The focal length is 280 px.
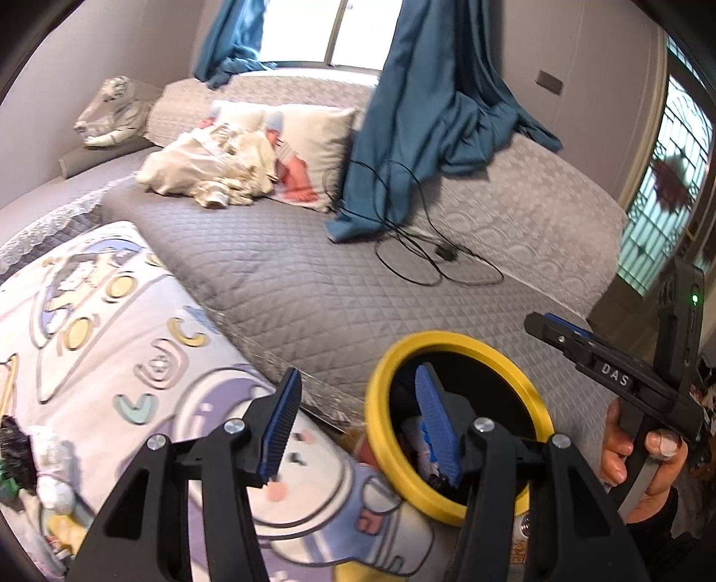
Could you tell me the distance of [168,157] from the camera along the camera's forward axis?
65.8 centimetres

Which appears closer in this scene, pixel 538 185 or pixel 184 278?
pixel 184 278

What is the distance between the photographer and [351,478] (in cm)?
20.2

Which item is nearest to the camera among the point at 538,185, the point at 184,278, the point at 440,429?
the point at 440,429

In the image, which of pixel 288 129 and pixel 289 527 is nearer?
pixel 289 527

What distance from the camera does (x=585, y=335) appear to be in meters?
0.151

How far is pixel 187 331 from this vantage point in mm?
259

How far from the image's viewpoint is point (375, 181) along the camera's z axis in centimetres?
83.0

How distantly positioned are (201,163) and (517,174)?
3.406 ft

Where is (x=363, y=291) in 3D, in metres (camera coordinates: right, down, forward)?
(0.010, -0.028, 0.574)

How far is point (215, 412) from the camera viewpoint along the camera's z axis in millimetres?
199

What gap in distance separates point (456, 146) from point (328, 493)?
3.001 ft

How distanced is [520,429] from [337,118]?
0.953m

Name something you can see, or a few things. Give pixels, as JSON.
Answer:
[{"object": "cartoon blanket", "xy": [112, 349]}]

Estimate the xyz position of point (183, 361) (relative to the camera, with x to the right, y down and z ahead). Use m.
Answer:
(-0.170, 0.056, 0.226)

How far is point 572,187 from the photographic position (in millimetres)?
668

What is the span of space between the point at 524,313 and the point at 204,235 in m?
0.889

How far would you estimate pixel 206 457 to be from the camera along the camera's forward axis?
0.200ft
